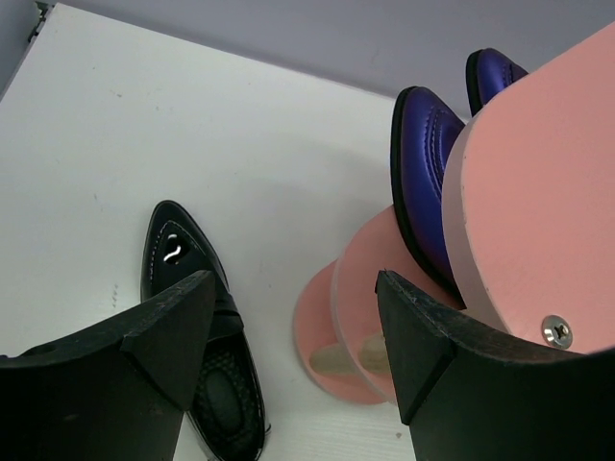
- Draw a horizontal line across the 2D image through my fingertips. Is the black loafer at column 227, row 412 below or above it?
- below
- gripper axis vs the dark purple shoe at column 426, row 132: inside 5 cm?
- nope
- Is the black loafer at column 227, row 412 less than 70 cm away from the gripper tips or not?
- yep
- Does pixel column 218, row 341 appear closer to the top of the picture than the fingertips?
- nope
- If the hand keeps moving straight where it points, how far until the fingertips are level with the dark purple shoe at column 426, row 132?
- around 18.0 cm
